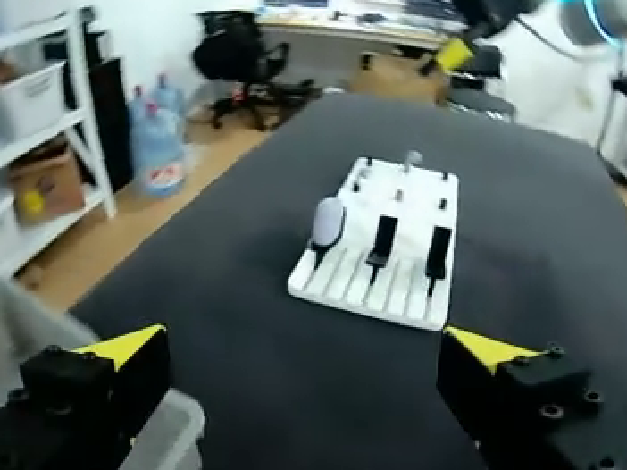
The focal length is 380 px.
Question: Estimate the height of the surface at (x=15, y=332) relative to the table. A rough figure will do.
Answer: Relative to the table, the height of the surface at (x=15, y=332) is 26 mm.

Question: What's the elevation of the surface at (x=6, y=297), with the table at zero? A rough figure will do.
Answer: Measured up from the table, the surface at (x=6, y=297) is at 67 mm.

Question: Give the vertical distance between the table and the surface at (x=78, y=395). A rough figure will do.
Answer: Relative to the table, the height of the surface at (x=78, y=395) is 207 mm.

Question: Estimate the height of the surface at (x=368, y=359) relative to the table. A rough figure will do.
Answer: Relative to the table, the height of the surface at (x=368, y=359) is 0 mm.

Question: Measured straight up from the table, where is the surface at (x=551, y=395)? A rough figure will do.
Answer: The surface at (x=551, y=395) is 207 mm above the table.

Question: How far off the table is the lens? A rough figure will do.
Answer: The camera is 273 mm above the table.

